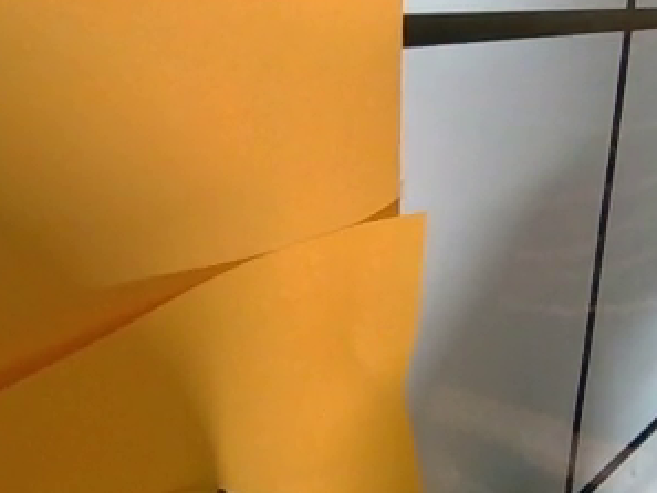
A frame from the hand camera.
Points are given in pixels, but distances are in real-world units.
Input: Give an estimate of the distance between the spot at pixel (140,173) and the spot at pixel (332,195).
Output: 3 centimetres
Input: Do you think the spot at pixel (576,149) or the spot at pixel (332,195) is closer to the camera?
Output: the spot at pixel (332,195)
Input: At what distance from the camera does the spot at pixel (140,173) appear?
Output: 8 centimetres
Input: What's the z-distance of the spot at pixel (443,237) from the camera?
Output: 13 centimetres
